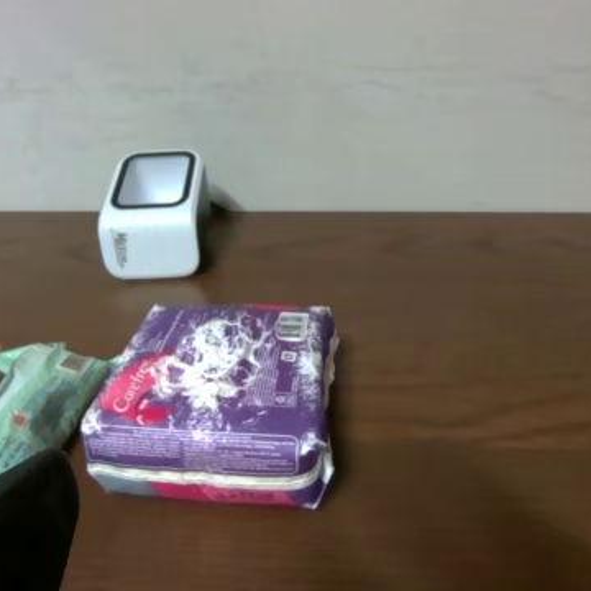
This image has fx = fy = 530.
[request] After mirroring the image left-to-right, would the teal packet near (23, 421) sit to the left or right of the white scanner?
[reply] Right.
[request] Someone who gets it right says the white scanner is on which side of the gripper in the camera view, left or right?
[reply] Left.
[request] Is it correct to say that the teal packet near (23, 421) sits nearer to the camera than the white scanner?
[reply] Yes.
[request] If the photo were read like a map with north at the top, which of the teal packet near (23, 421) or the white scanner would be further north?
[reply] The white scanner.
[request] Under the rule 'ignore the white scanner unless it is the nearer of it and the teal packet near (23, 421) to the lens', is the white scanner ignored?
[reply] Yes.
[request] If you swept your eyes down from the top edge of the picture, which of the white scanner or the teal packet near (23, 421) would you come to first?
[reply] The white scanner.
